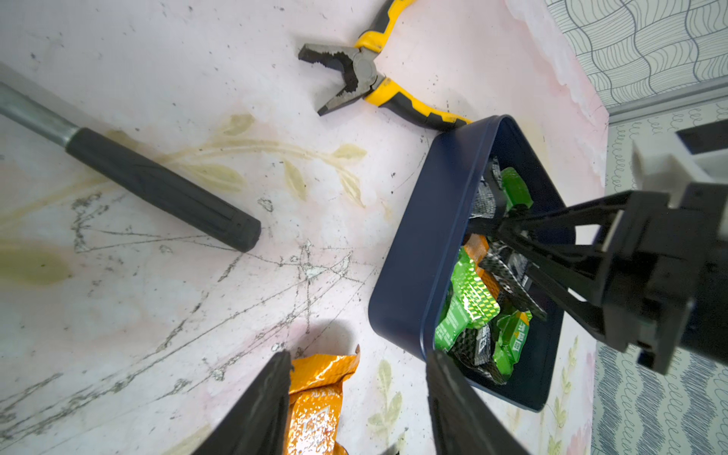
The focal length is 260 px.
Relative to the photo, should the navy storage box at (410, 289) be pushed down or up so it arrives at the orange packet at (319, 373)?
Answer:
Down
From the gripper, is the orange packet at (319, 373) toward the right or left edge of the image?
Answer:
Left
is the navy storage box at (410, 289) left of the gripper?
Answer:
No
